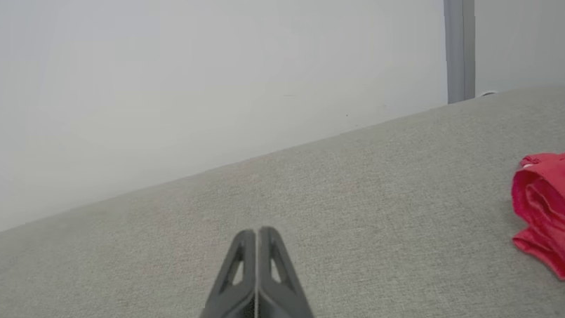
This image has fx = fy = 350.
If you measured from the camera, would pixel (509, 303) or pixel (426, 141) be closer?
Pixel (509, 303)
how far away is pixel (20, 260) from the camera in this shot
Roughly 40.8 cm
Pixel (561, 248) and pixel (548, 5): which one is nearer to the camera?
Pixel (561, 248)
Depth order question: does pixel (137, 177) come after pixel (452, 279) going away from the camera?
Yes
